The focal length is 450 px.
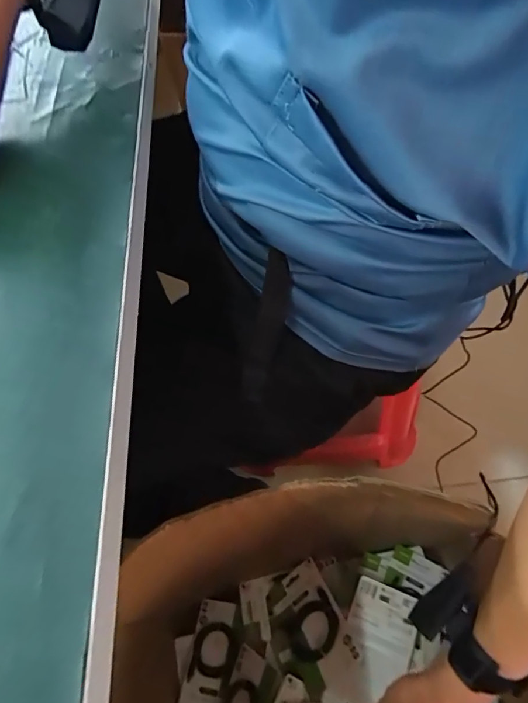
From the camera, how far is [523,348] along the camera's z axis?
2.985ft

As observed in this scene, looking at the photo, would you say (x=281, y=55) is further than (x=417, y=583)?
No

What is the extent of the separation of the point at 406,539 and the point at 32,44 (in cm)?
82.9

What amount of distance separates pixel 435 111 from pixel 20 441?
0.798 meters

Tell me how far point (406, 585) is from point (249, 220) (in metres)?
0.695

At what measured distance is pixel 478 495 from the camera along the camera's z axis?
82.6 cm

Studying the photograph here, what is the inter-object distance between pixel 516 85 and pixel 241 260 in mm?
288

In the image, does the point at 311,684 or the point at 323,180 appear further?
the point at 311,684

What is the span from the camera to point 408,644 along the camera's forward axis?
63.0 centimetres

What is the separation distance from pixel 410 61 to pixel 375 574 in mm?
806

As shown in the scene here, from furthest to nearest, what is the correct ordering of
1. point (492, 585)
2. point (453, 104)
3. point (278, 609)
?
point (278, 609) > point (492, 585) > point (453, 104)

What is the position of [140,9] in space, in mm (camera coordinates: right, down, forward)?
(-106, -301, 416)

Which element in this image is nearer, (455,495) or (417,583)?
(417,583)

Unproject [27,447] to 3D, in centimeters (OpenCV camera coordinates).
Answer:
(-39.3, 16.3, 78.2)

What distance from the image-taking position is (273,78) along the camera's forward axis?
8.21 inches

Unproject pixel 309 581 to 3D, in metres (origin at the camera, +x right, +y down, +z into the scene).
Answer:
(0.078, 0.389, 0.734)

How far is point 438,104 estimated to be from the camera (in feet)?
0.583

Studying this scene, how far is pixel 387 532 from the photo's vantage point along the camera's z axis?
0.744 meters

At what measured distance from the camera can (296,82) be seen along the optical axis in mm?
198

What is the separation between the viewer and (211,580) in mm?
770

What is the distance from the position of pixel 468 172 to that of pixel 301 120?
0.079 metres

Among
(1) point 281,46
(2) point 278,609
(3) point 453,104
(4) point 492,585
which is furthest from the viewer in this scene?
(2) point 278,609

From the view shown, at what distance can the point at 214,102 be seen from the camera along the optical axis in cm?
31.7
